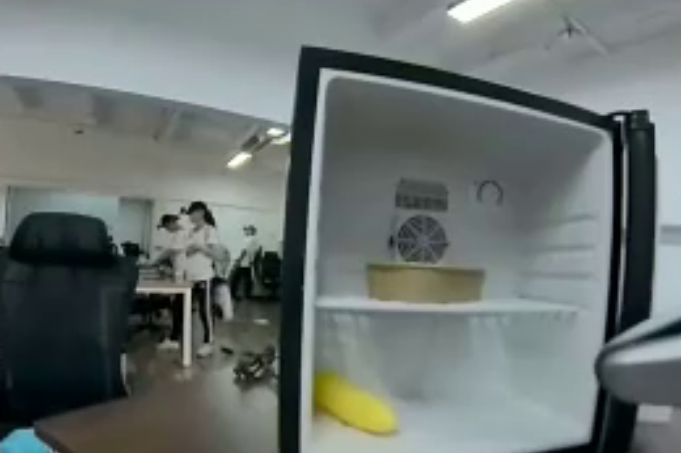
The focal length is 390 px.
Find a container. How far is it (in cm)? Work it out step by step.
Pixel: (430, 286)
Opposite edges: (368, 282), (483, 282)
Span in pixels = 483 - 368 = 115 px
Real span: about 15.2 cm
Depth = focal length * real span / span in pixels = 390 * 15.2 / 115 = 51.5 cm
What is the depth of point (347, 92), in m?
0.41
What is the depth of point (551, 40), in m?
3.11
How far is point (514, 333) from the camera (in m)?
0.67
